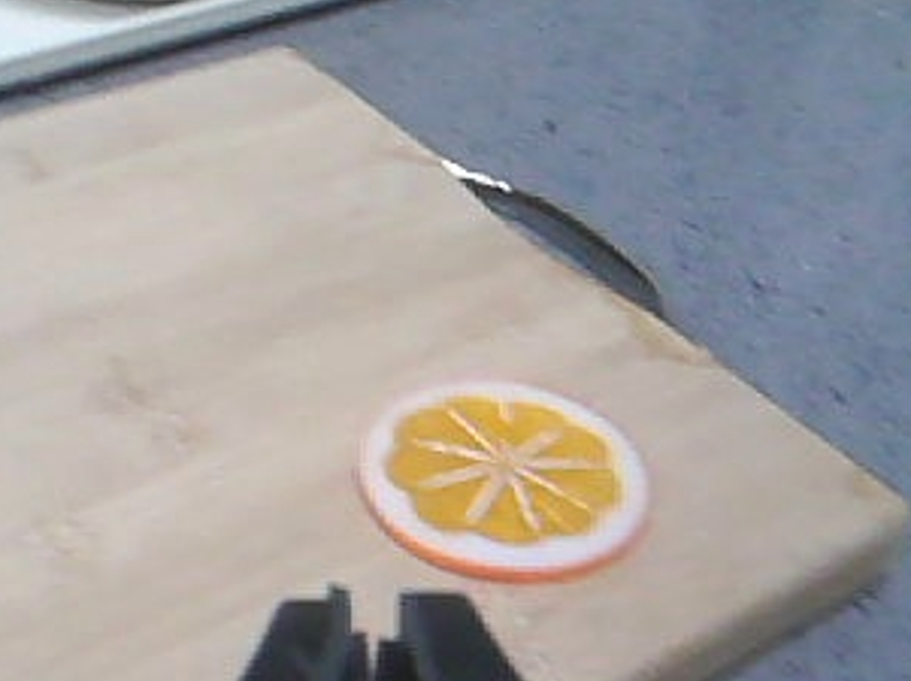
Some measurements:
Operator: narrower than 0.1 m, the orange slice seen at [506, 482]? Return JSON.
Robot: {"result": true}
